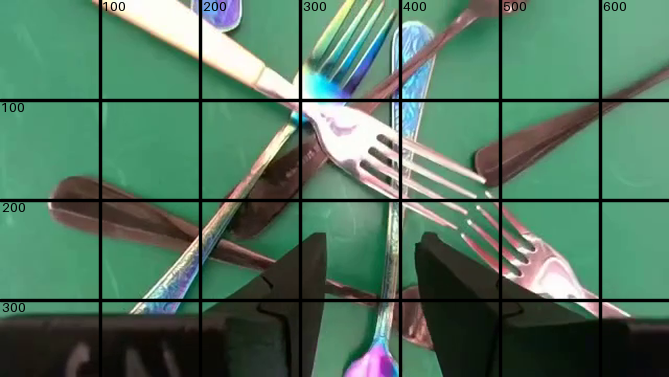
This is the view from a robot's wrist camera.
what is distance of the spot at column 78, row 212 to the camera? Around 0.132 metres
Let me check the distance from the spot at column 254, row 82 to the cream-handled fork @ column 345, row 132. Around 0.043 metres
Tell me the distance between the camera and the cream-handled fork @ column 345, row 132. Around 0.144 metres
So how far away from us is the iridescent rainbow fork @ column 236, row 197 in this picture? Around 0.139 metres
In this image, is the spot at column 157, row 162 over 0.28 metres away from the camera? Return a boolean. False
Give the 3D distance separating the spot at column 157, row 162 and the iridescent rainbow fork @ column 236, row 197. Around 0.035 metres
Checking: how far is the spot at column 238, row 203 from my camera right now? Around 0.139 metres
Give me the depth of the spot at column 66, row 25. Around 0.137 metres
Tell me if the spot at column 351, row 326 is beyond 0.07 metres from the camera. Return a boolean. True
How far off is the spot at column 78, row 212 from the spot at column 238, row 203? Around 0.062 metres
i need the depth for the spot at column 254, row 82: Around 0.139 metres
